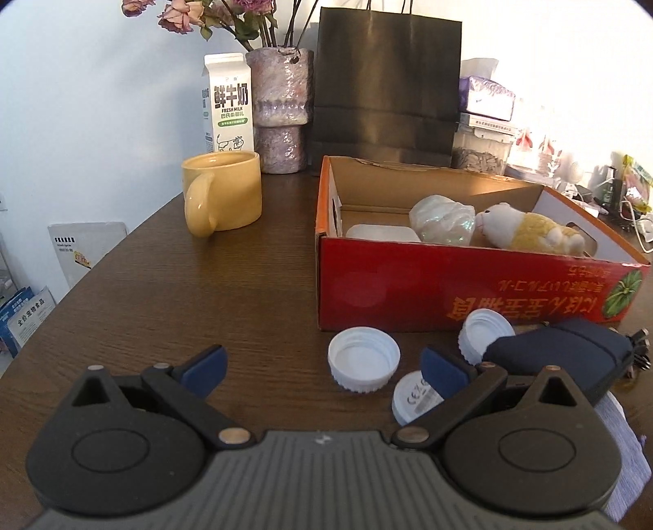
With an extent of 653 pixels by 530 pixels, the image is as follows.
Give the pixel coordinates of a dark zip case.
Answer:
(571, 359)

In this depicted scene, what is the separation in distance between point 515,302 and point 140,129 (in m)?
0.819

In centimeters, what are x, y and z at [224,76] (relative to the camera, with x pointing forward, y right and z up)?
(39.6, -15.9, 31.4)

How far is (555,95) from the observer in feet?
1.567

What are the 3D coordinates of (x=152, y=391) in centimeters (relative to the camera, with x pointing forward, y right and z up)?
(7.6, -5.1, -3.6)

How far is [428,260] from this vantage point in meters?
0.167

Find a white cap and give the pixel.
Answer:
(364, 363)

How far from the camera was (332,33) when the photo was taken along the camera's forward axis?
0.405 meters

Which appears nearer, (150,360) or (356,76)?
(150,360)

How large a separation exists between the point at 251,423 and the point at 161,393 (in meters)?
0.085

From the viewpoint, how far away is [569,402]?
6.3 cm

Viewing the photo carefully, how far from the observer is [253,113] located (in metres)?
0.476

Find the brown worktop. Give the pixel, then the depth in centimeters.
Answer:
(172, 285), 24.6 centimeters

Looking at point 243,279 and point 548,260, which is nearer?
point 548,260

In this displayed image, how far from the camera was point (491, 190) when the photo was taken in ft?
1.196

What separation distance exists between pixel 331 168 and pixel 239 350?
248mm

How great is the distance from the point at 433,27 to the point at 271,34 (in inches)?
10.97

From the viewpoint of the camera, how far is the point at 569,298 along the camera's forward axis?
7.18 inches

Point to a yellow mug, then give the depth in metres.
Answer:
(223,194), 0.308 metres

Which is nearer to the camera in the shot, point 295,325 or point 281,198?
point 295,325

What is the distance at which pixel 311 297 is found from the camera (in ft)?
0.780
